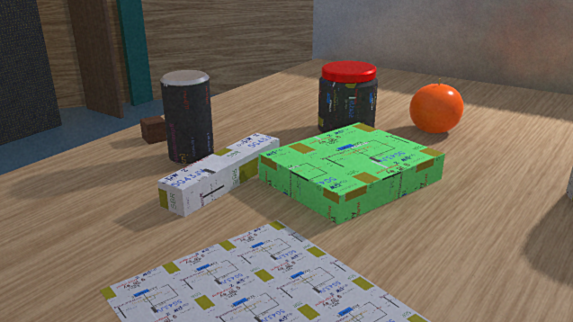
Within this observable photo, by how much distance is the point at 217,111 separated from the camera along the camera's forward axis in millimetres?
949

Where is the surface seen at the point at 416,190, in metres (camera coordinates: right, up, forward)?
(0.161, -0.037, 0.659)

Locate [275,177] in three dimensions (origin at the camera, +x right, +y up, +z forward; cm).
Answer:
(-1.4, -2.1, 65.8)

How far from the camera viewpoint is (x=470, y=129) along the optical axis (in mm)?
855

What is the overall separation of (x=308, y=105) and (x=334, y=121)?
17.5 cm

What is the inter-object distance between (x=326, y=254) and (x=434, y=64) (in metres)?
0.737

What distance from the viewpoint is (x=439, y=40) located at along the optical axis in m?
1.123

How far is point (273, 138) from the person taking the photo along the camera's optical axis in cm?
72.3

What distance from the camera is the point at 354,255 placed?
0.529 m

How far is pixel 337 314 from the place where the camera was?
0.448 meters

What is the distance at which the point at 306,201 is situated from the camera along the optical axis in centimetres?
62.0

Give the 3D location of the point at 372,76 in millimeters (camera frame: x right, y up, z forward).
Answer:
(128, 126, 791)

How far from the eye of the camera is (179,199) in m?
0.592

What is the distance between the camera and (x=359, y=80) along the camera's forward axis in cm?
77.8
